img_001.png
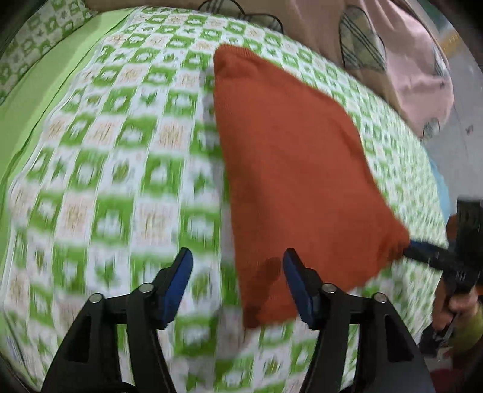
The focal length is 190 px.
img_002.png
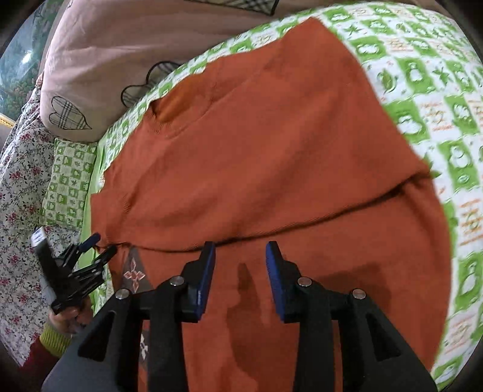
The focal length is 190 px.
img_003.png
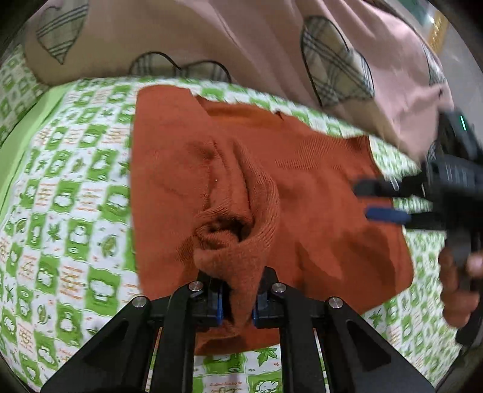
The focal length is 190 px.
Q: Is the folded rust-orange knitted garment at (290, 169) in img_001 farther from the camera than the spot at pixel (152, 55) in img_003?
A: No
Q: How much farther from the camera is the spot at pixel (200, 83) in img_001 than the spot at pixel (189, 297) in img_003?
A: 0.125 metres
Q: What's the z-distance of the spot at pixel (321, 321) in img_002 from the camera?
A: Approx. 0.052 metres
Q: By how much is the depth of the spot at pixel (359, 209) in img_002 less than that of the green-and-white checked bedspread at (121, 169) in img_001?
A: 0.033 metres
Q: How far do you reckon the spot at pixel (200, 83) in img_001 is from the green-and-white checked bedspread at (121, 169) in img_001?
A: Approx. 0.145 metres
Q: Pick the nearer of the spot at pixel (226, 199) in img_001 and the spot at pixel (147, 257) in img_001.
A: The spot at pixel (147, 257) in img_001
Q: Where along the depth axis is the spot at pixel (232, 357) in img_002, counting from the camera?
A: Approx. 0.131 metres
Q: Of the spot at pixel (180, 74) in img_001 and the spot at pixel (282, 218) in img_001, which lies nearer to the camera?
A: The spot at pixel (282, 218) in img_001
